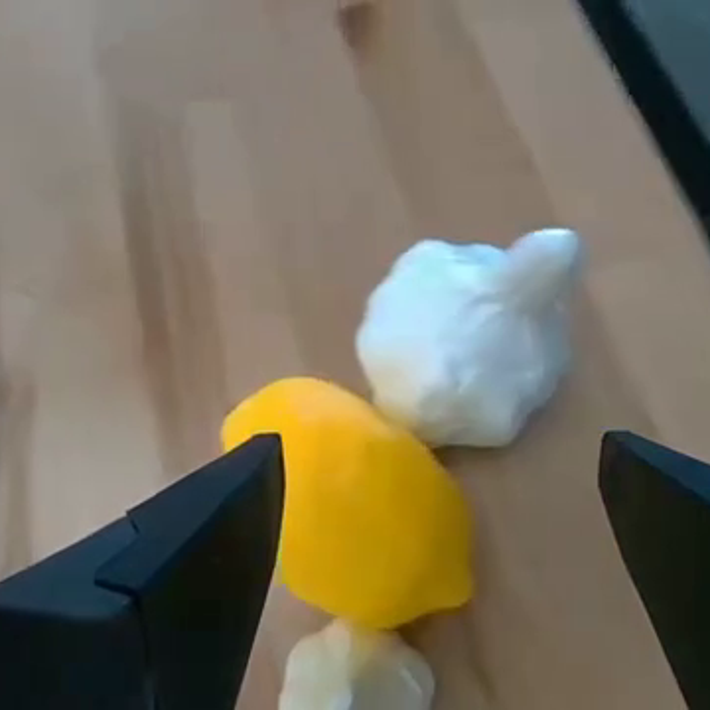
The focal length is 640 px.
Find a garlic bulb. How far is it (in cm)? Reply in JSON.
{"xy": [462, 342], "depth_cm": 14.9}
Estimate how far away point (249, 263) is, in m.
0.209
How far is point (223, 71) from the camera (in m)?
0.242
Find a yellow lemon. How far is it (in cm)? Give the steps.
Position in the image: (379, 529)
Edge pixels: (302, 376), (407, 619)
Apparent size = sqrt((407 - 302)**2 + (619 - 376)**2) = 265 px
Actual size ~ 6.0 cm
Distance = focal length * actual size / apparent size = 640 * 6.0 / 265 = 14.5 cm
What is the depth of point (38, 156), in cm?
22.7
